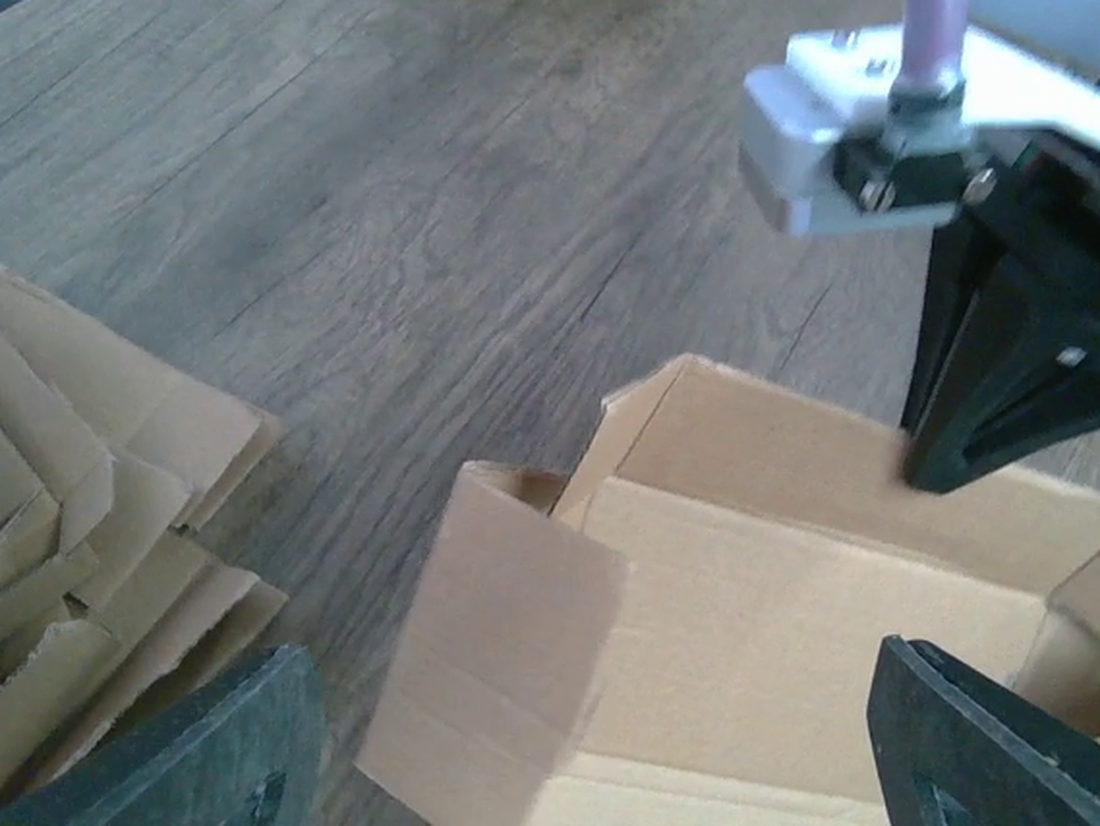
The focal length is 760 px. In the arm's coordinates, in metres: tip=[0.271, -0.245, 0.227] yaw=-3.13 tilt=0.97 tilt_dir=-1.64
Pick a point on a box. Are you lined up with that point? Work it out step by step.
Box: pixel (629, 679)
Going straight down, the gripper lands at: (534, 799)
Gap right in the picture: about 0.026 m
Gap up in the picture: about 0.029 m
Picture right, in the arm's axes = (cos(yaw), sin(yaw)) = (cos(-3.13), sin(-3.13)) = (-1.000, -0.012)
Picture up, in the arm's axes = (-sin(yaw), cos(yaw)) = (0.012, -1.000)
Move = gap right * picture right + gap up * picture up = 0.026 * (-1.000, -0.012) + 0.029 * (0.012, -1.000) = (-0.026, -0.029) m
Goal = tip + move = (0.271, -0.245) + (-0.026, -0.029) = (0.245, -0.274) m
Distance to move = sqrt((-0.026)^2 + (-0.029)^2) = 0.039 m
Lined up (within 0.02 m)? 0.039 >= 0.02, so no
